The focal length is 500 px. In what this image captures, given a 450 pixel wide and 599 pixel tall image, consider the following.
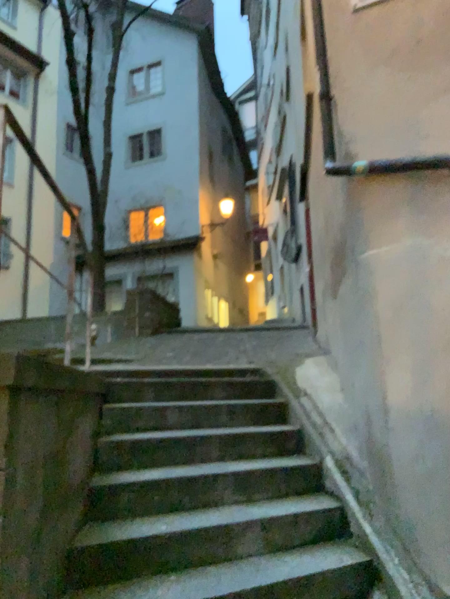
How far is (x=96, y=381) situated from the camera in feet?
8.88

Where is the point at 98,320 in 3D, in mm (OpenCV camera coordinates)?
(-991, 217, 3953)

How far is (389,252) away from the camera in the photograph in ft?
8.81

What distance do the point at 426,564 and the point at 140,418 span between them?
1.82 m

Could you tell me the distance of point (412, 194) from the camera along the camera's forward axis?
8.69ft

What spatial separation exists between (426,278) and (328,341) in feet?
6.50

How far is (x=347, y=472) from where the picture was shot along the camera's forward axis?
300cm

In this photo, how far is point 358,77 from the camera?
2.93 m

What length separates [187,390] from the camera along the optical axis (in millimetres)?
3865

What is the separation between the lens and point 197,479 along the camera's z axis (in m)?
2.80

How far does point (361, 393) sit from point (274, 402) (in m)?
1.07

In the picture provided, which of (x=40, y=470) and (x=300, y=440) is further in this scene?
(x=300, y=440)

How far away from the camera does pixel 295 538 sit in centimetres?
256

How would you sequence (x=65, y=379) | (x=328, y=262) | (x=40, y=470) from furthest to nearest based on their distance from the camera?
(x=328, y=262) > (x=65, y=379) > (x=40, y=470)

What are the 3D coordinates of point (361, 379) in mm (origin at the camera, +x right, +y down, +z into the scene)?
(778, 490, 2848)

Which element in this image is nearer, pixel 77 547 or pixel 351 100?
pixel 77 547

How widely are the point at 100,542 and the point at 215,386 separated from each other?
196 cm

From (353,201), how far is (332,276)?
1.08 m

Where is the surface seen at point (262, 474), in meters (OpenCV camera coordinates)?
(0.23, 1.07, 2.95)

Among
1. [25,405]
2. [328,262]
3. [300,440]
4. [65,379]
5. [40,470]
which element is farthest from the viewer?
[328,262]

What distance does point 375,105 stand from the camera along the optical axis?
284 cm

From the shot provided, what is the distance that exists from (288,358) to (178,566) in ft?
8.26
